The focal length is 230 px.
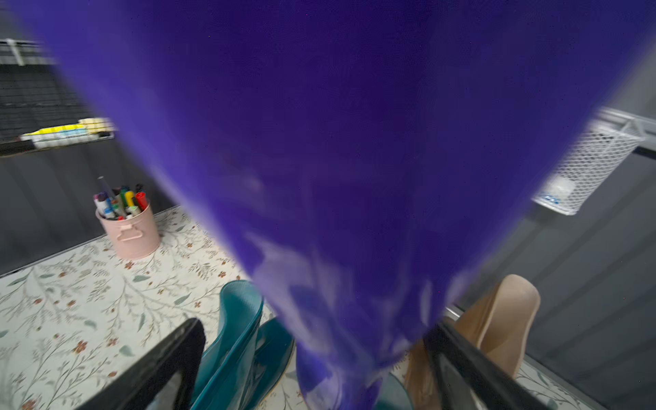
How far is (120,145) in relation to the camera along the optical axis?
554 millimetres

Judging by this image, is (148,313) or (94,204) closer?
(148,313)

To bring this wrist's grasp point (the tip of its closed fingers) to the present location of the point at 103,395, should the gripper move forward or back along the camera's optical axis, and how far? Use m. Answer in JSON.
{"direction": "back", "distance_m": 0.036}

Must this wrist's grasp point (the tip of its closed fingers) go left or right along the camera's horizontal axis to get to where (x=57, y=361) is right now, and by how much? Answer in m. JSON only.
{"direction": "left", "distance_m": 0.430}

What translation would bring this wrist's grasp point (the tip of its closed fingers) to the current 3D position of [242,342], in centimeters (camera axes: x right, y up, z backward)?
(-6.7, -6.6, -10.8)

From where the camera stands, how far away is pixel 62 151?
19.07 inches

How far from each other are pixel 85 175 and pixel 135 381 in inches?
26.93

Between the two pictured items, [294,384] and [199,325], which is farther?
[294,384]

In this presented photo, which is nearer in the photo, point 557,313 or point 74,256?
point 557,313

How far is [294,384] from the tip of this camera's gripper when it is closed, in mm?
409

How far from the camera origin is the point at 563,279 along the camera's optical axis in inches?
17.59

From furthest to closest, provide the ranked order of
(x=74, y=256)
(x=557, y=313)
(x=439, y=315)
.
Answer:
(x=74, y=256), (x=557, y=313), (x=439, y=315)

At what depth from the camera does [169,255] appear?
568 mm

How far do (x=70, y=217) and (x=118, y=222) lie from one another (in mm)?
190

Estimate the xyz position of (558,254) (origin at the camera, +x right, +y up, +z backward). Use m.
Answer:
(0.459, -0.094, -0.438)

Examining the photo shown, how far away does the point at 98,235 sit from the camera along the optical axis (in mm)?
606

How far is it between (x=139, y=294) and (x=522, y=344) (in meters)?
0.642

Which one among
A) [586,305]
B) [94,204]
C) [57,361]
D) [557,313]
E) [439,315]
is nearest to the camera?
[439,315]

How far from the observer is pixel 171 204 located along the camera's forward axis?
71.6cm

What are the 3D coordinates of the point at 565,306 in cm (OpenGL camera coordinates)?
(49.7, -19.7, -46.1)

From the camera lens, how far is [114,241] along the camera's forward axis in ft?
1.646

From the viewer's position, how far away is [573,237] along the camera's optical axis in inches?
16.39

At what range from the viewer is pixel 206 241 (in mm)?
621

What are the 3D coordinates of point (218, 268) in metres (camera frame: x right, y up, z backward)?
(-0.243, -0.153, -0.565)

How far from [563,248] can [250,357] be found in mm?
568

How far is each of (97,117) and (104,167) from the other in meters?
0.121

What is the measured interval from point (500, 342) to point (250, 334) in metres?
0.281
